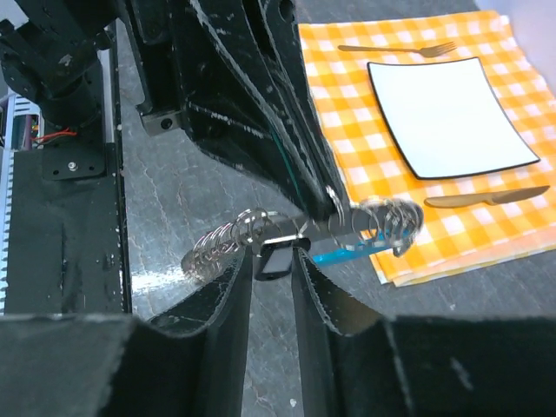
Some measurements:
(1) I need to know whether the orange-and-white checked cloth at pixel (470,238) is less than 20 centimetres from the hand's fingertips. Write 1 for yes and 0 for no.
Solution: 0
